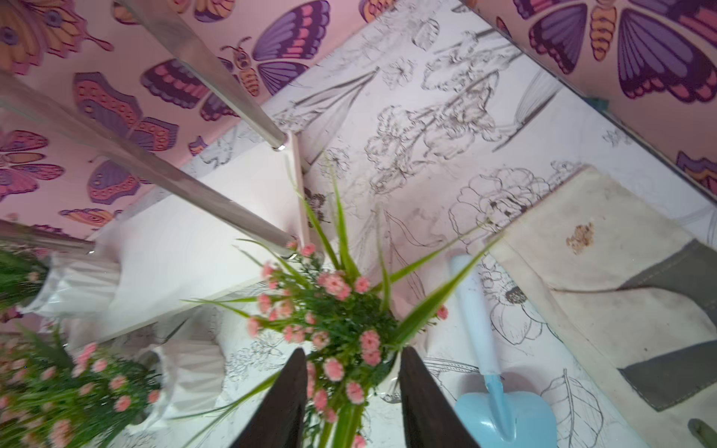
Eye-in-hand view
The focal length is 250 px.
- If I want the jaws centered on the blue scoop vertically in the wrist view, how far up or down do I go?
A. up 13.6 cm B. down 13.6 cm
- B.
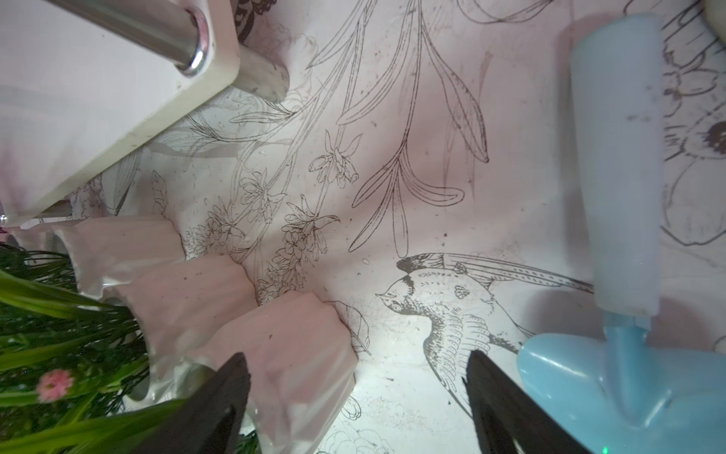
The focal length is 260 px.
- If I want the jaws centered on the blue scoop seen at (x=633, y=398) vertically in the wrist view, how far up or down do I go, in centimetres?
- Down 1.3 cm.
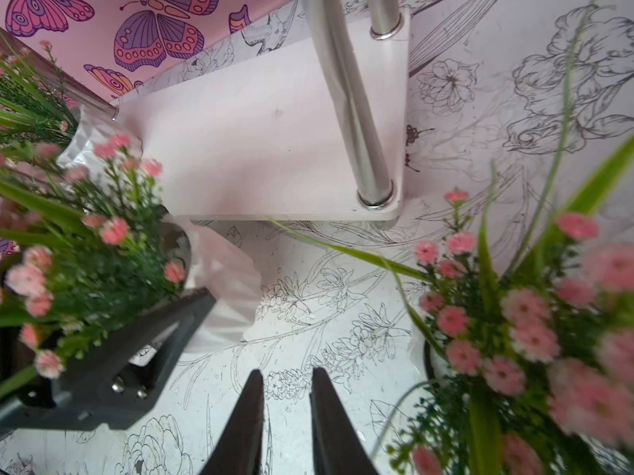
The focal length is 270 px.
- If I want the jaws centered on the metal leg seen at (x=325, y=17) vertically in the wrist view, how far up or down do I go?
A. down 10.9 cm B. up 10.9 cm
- B.
